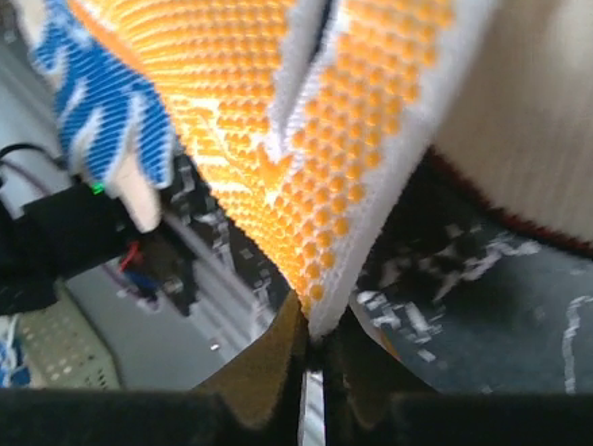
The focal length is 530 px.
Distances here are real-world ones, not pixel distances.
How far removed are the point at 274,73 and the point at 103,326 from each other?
0.658 m

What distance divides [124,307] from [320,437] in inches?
19.31

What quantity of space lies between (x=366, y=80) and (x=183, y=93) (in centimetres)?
5.4

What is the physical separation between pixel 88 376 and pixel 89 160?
44.1 cm

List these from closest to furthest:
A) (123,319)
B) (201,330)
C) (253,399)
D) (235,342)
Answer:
(253,399)
(235,342)
(201,330)
(123,319)

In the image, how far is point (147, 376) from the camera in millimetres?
617

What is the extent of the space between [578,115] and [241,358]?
0.095m

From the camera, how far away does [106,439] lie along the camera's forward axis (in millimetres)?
31

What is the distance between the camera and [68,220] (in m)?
0.379

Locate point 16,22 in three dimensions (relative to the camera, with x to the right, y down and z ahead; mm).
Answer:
(-235, -169, 459)

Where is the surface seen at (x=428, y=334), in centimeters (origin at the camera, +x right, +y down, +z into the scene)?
(5.1, 4.3, 20.2)

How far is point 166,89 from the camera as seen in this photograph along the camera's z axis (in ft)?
0.461

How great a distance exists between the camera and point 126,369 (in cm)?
70.4

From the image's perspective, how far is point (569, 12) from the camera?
0.111 meters

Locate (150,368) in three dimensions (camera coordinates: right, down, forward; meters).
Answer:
(-0.159, 0.160, 0.588)

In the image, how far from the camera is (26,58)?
47.9 centimetres

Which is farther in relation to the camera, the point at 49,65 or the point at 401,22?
the point at 49,65

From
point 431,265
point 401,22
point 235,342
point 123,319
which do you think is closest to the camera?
point 401,22

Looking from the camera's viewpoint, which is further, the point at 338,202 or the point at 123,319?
the point at 123,319

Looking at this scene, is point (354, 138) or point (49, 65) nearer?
point (354, 138)

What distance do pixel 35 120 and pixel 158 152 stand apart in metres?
0.294

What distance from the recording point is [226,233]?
0.305 metres

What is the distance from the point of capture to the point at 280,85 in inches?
4.51
